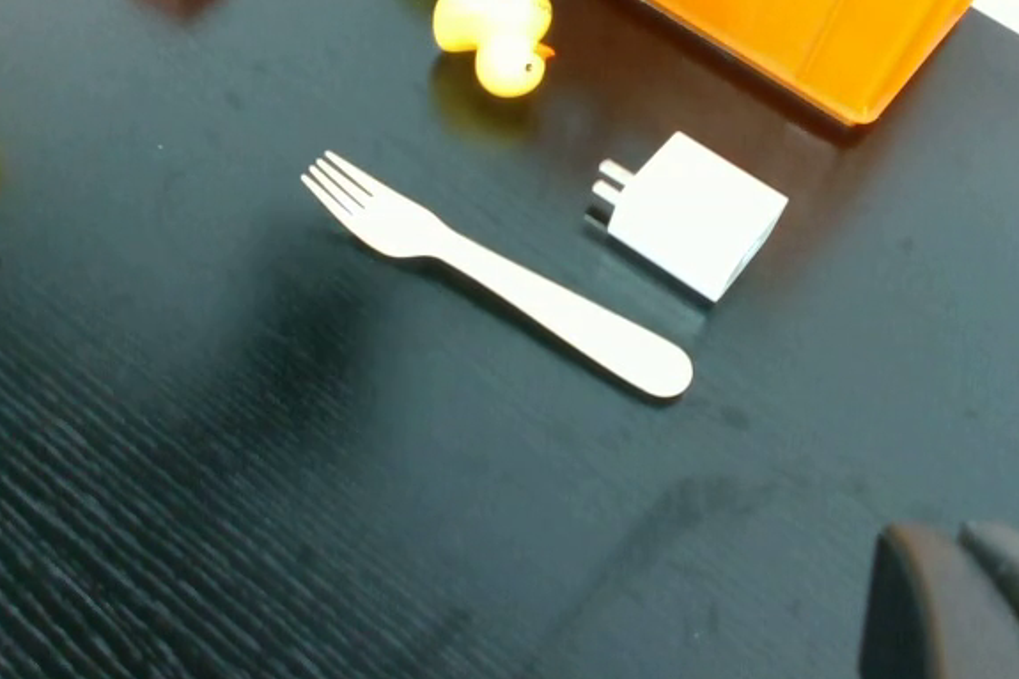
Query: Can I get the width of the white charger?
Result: roughly 6.7 cm
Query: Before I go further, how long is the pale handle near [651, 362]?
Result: roughly 10.5 cm
